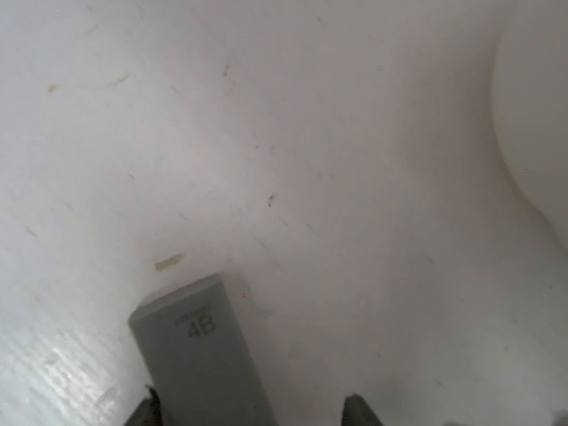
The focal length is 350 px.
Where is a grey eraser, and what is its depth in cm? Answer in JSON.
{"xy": [216, 408], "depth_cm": 8.9}
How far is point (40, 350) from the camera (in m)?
0.092
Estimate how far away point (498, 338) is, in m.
0.108
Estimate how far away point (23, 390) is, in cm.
9.2
